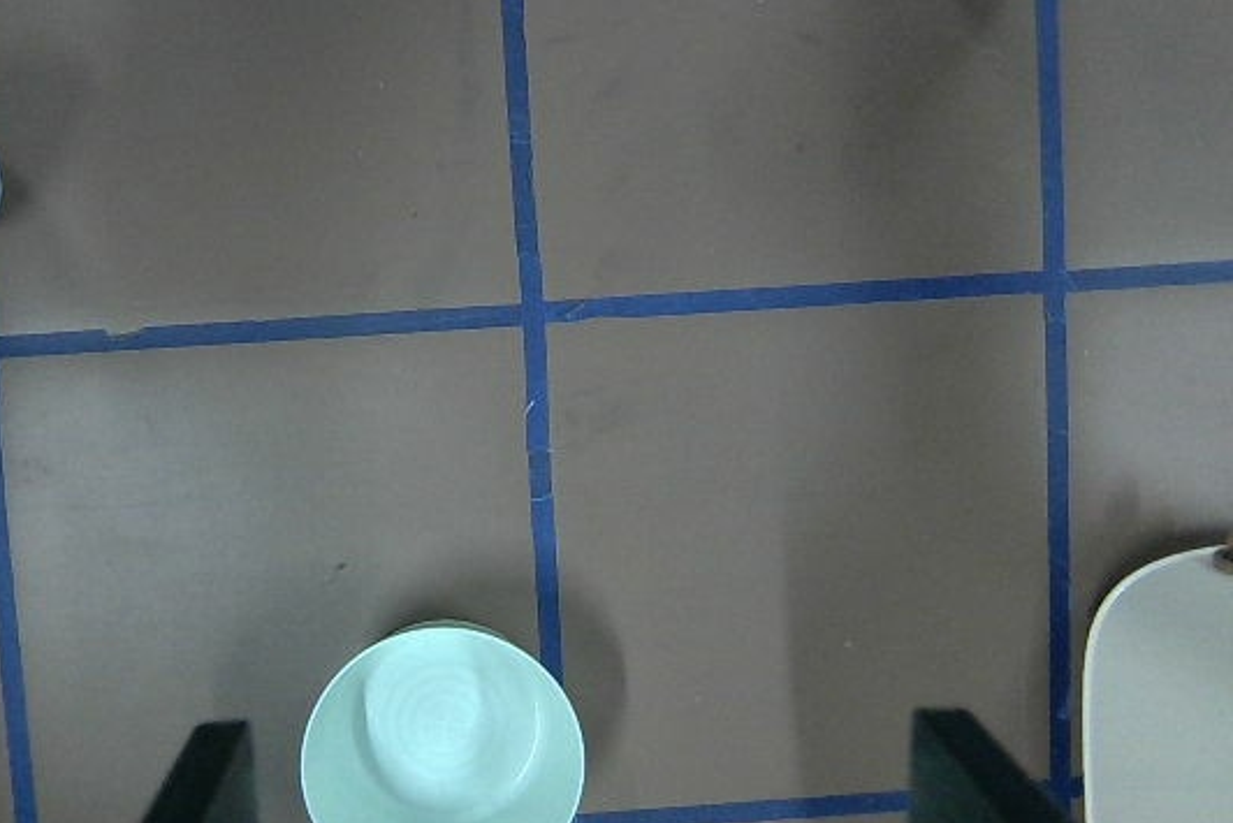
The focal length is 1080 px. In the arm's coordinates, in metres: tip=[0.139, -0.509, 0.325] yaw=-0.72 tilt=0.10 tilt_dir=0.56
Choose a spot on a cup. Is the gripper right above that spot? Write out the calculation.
Cup: pixel (441, 749)
Going straight down, the gripper lands at: (509, 474)
Error right in the image ≈ -0.033 m
Error up in the image ≈ -0.128 m
Image right, in the arm's axes = (cos(yaw), sin(yaw)) = (cos(-0.72), sin(-0.72)) = (0.752, -0.659)
Image up, in the arm's axes = (-sin(yaw), cos(yaw)) = (0.659, 0.752)
Move = error right · image right + error up · image up = -0.033 · (0.752, -0.659) + (-0.128) · (0.659, 0.752) = (-0.109, -0.075) m
Target = tip + move = (0.139, -0.509) + (-0.109, -0.075) = (0.030, -0.584) m
Distance to move = √((-0.109)² + (-0.075)²) = 0.132 m
Lined up (within 0.02 m)? 0.132 ≥ 0.02, so no
